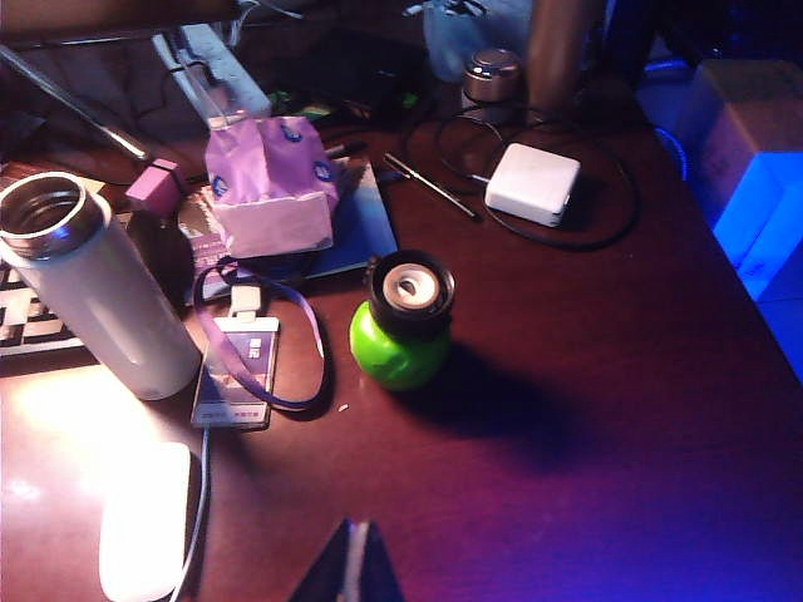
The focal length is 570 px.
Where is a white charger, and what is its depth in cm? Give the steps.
Pixel: (531, 182)
Opposite edges: (494, 171), (568, 195)
Span in pixels = √((568 - 494)² + (195 - 171)²) = 78 px
Real span ≈ 7.9 cm
Distance = focal length · real span / span in pixels = 570 · 7.9 / 78 = 57.7 cm
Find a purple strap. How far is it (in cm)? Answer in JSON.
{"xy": [227, 351], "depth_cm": 49.7}
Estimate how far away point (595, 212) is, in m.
0.595
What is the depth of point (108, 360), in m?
0.433
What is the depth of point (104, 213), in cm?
35.2
